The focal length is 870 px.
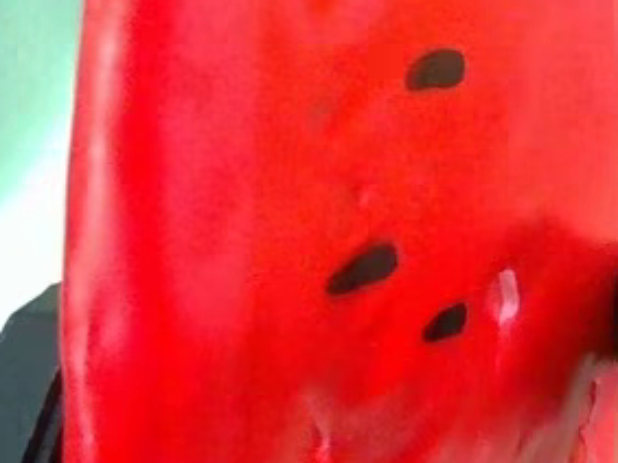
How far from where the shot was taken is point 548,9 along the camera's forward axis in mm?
78

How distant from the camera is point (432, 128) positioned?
6.9 centimetres

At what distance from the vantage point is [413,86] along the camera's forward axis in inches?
2.63

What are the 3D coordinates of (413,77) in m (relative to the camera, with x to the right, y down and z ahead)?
(0.008, -0.012, 0.067)

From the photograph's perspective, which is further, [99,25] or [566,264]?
[566,264]

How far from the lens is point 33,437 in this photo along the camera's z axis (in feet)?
0.20

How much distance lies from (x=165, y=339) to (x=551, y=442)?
5.5 cm

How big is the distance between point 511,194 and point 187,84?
3.5cm

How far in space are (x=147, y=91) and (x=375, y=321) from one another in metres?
0.03

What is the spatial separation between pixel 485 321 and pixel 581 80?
0.99 inches

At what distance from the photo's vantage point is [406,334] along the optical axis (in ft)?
0.23

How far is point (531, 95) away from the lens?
78mm

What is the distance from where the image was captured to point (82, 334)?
2.13 inches

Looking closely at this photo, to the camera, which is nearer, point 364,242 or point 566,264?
point 364,242

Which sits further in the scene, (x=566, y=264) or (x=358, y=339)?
(x=566, y=264)

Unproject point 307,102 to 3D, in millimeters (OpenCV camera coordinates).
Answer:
(0, -9, 60)

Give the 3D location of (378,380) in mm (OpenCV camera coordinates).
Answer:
(5, 12, 69)

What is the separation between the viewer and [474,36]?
0.07 metres

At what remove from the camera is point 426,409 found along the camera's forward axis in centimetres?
7.5
